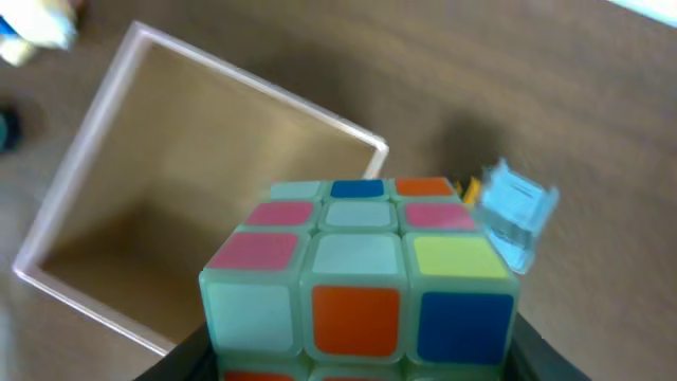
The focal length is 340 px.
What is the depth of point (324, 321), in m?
0.07
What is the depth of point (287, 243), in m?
0.07
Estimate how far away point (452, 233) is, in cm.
7.7
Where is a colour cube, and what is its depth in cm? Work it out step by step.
Location: (353, 278)
Edges: (302, 298), (406, 298)
Size in the image = 406 - 302 = 104 px
Real size ~ 1.9 cm
Distance = focal length * real size / size in the image = 340 * 1.9 / 104 = 6.2 cm
